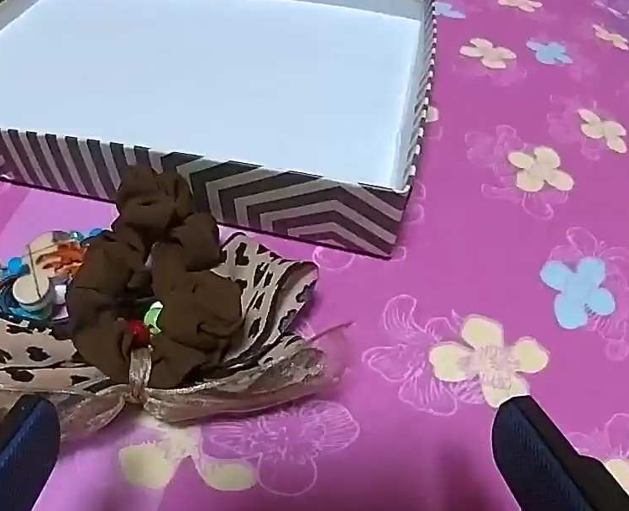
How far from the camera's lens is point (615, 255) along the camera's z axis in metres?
0.218

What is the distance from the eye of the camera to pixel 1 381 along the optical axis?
0.421ft

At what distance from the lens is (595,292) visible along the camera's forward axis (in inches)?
8.04

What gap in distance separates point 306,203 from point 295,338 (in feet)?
0.166

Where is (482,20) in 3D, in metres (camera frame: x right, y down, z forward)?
(0.136, -0.184, 0.365)

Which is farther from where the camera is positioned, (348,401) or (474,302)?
(474,302)

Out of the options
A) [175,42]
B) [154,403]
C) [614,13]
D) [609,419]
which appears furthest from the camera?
[614,13]

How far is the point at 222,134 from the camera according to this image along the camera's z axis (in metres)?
0.252

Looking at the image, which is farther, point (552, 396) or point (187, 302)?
point (552, 396)

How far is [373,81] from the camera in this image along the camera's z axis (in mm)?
288

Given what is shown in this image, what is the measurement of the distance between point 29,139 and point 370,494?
7.57 inches

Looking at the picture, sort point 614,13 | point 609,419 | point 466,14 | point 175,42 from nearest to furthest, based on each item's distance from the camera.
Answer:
point 609,419 < point 175,42 < point 466,14 < point 614,13

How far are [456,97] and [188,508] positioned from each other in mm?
256

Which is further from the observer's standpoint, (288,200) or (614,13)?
(614,13)

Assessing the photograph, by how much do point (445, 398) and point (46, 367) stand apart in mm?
131

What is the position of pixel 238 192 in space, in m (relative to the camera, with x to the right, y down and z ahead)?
(-0.028, -0.024, 0.194)

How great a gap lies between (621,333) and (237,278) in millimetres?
160

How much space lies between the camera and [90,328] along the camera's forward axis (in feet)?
0.476

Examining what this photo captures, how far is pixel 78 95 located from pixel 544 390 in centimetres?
28.3

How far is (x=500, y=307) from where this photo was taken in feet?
0.647

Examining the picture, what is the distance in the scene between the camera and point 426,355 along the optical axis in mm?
183

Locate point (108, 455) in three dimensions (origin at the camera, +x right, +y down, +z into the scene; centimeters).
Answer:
(-6.6, 6.6, 15.1)

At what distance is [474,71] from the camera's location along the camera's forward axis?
0.311 m
